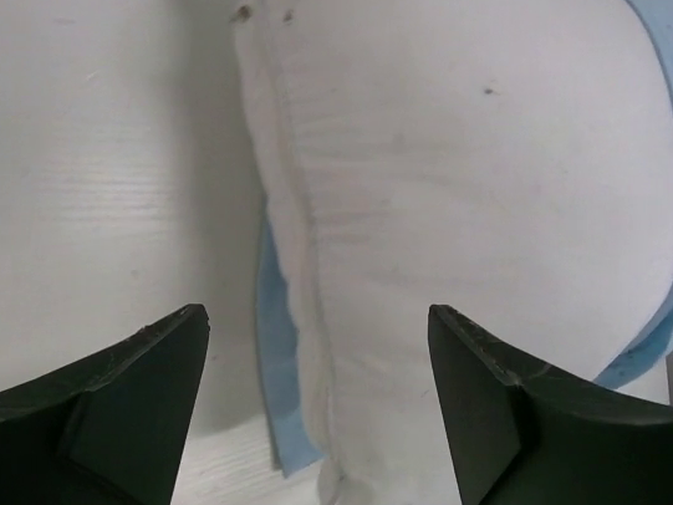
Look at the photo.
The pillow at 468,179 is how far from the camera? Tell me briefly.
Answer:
It's 0.238 metres away.
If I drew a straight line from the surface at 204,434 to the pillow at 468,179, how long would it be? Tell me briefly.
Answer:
Looks like 0.222 metres.
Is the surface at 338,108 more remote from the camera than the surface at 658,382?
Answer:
no
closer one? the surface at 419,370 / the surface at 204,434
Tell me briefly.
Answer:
Looks like the surface at 419,370.
